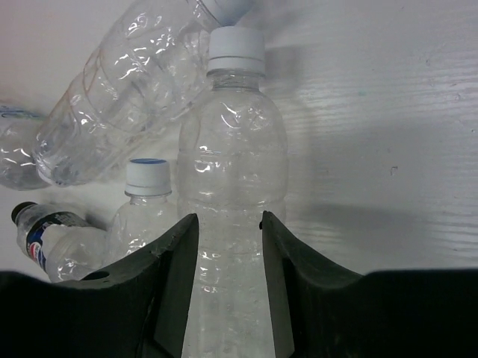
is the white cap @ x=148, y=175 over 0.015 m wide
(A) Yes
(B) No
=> A
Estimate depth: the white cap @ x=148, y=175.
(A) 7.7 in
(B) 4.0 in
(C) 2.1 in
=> A
